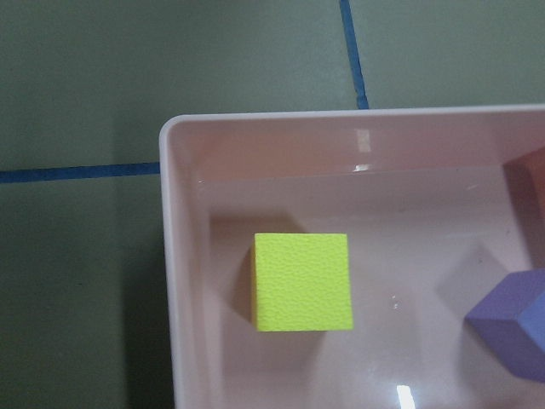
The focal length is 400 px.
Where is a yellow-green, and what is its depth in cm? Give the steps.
Pixel: (300, 268)
Opposite edges: (252, 282), (349, 282)
Size in pixels = 349 - 252 = 97 px
True size ≈ 6.3 cm
Depth = focal length · true size / size in pixels = 400 · 6.3 / 97 = 26.0 cm
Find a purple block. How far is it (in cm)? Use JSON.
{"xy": [507, 319], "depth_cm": 27.4}
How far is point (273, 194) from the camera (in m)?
0.330
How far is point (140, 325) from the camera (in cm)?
29.7
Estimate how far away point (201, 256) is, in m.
0.311
